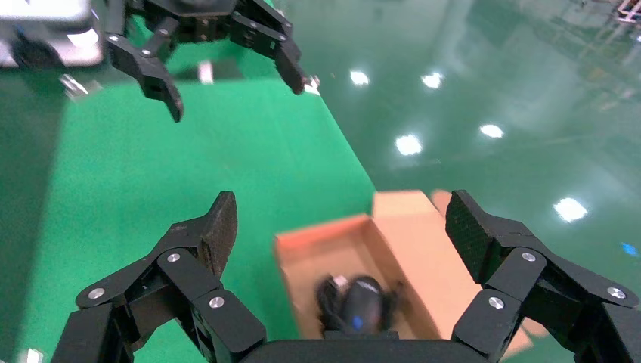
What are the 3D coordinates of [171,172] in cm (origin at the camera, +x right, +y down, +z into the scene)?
(-28.6, -2.5, 62.4)

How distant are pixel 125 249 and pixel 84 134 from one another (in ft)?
0.95

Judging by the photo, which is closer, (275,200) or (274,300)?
(274,300)

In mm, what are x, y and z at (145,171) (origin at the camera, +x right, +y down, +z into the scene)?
(-331, -26, 613)

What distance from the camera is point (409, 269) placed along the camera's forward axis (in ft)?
1.72

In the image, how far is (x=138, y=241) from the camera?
0.52 meters

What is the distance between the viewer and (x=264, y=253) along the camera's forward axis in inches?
21.83

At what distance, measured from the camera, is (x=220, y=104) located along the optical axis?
0.79 metres

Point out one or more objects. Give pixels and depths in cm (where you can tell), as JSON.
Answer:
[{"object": "mouse", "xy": [363, 302]}, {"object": "box", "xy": [302, 243], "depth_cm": 55.8}]

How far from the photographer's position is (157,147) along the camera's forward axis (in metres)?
0.66

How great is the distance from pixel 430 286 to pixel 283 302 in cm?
23.0

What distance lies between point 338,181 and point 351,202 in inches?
2.32

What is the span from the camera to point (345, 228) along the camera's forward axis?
577mm

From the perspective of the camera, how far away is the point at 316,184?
0.68 meters

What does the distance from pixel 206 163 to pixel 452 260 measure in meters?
0.49

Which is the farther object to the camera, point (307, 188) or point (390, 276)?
point (307, 188)

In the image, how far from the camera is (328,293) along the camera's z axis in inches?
19.82
